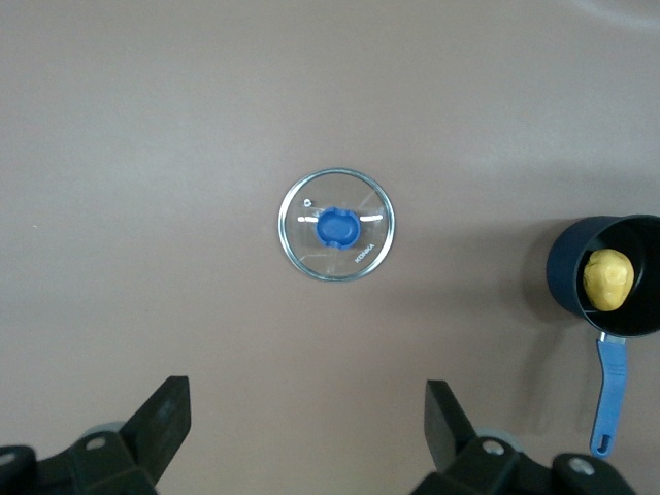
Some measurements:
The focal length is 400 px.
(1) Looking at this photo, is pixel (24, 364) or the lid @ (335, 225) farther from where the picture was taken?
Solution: pixel (24, 364)
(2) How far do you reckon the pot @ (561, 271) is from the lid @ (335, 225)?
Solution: 0.334 metres
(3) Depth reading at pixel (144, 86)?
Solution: 0.577 metres
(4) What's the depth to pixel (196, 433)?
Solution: 0.648 metres
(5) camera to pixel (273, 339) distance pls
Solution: 0.628 metres
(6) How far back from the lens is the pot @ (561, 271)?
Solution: 0.572 metres
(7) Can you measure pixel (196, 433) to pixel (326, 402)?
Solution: 0.219 metres
